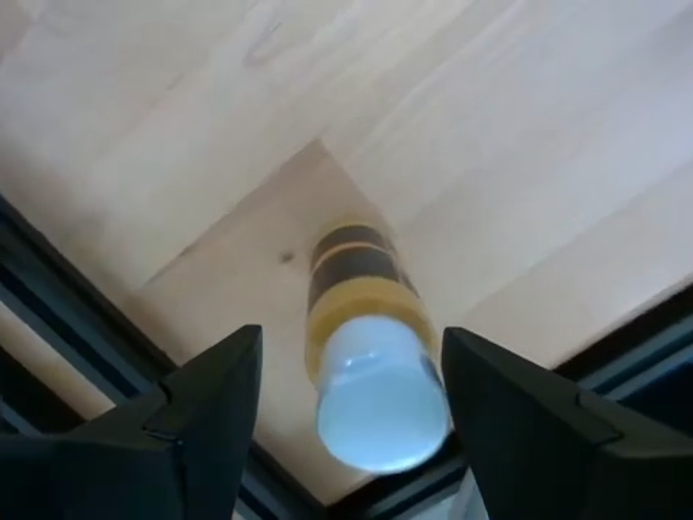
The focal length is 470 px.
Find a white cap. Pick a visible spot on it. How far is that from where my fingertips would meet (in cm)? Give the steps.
Where the fingertips would meet: pixel (350, 346), depth ≈ 11.0 cm
White cap: pixel (381, 412), depth ≈ 9.5 cm
Forward = object depth - fingertip depth = 9.5 - 11.0 = -1.5 cm
Right of the fingertips ≈ 0.5 cm
Down from the fingertips ≈ 1.1 cm
Total distance = sqrt(forward^2 + right^2 + down^2) = sqrt((-1.5)^2 + 0.5^2 + 1.1^2) = 1.9 cm
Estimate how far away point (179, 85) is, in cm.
16.7
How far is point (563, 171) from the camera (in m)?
0.175
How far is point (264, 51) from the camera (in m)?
0.162
